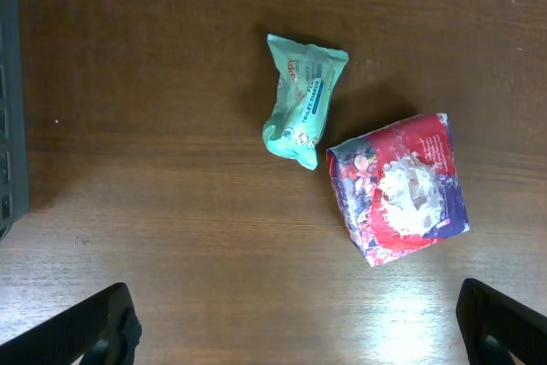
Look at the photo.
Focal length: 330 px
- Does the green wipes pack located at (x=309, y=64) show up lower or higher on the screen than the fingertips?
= higher
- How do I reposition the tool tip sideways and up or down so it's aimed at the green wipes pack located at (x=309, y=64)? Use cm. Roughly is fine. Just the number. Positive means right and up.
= 1, 4
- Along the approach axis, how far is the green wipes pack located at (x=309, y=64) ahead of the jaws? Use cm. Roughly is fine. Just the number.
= 26
